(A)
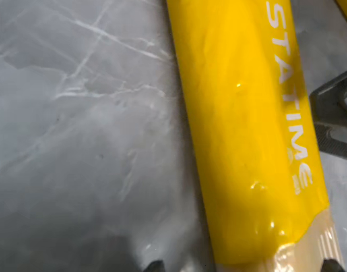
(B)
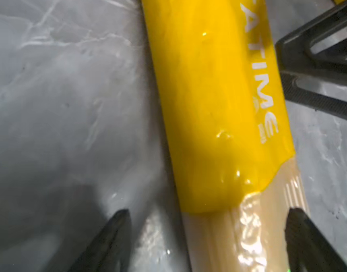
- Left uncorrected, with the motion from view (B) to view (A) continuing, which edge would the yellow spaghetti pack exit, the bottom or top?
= bottom
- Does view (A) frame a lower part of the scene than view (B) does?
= no
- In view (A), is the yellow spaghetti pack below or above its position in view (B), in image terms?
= below
